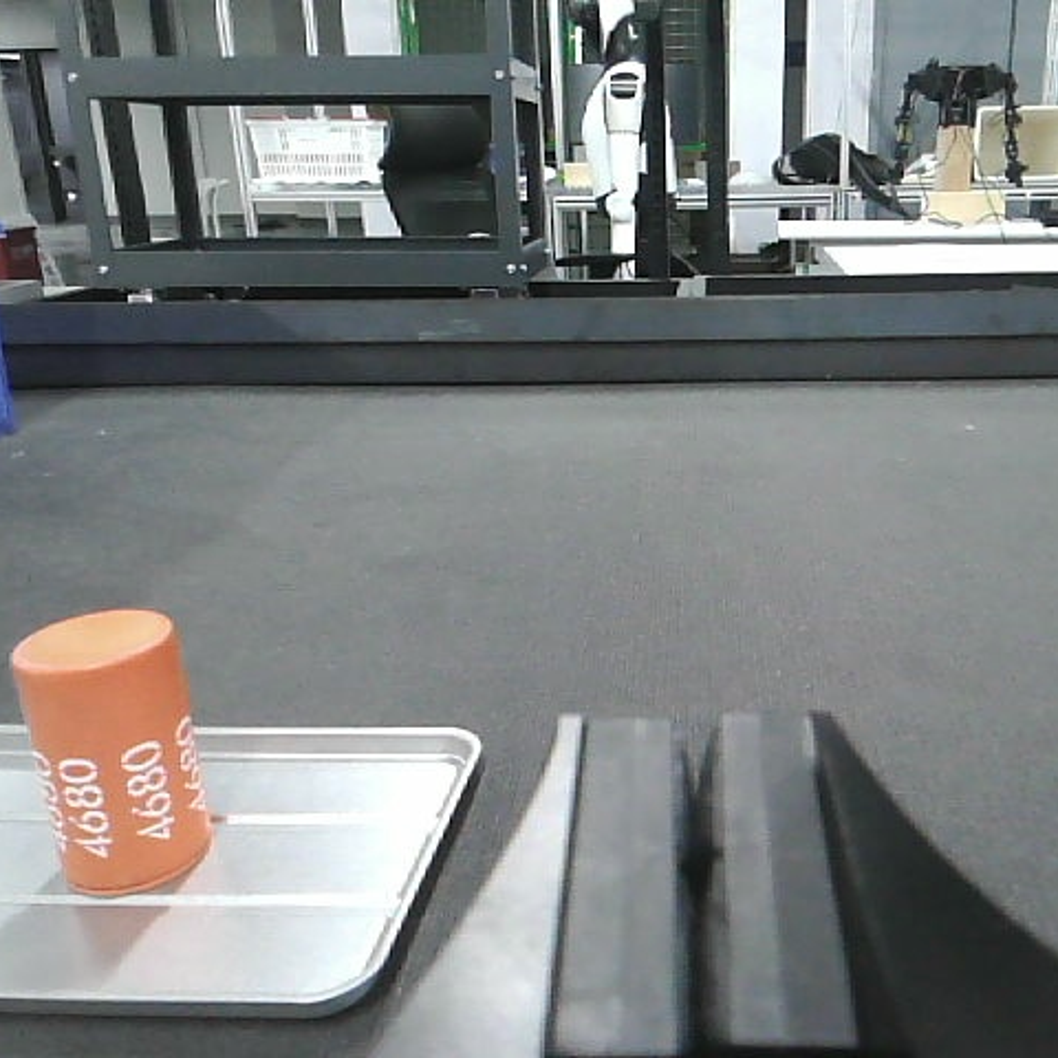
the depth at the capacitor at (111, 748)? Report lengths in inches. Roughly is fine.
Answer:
13 inches.
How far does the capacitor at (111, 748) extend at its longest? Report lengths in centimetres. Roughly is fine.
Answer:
9 centimetres.
